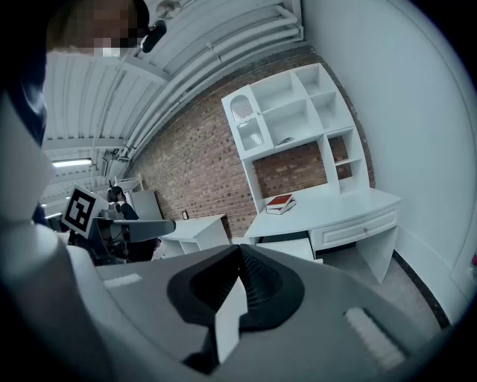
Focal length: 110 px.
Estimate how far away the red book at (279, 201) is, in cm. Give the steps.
Real size: about 20.0 cm
Edges: (267, 205), (291, 199)
Size in pixels = sqrt((291 - 267)^2 + (205 - 199)^2) = 25 px
Depth = focal length * real size / size in pixels = 110 * 20.0 / 25 = 88.0 cm
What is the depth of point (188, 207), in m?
1.752
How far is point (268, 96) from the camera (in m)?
0.969
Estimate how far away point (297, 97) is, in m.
0.817
